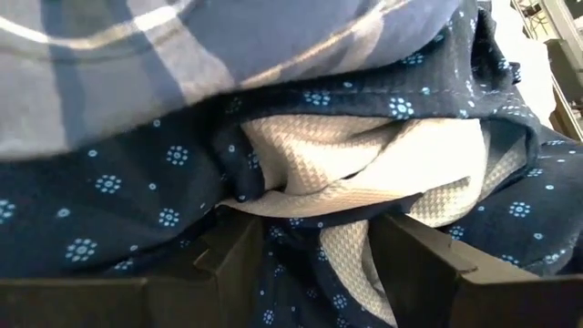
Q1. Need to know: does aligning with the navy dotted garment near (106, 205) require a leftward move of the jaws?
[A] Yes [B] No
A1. [A] Yes

